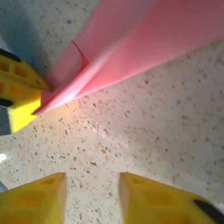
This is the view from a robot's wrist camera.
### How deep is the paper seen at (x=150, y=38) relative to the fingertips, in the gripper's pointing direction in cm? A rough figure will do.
5 centimeters ahead.

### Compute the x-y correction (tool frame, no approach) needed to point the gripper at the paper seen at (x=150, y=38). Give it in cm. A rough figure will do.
3 centimeters to the right and 6 centimeters up to line up with the paper seen at (x=150, y=38).

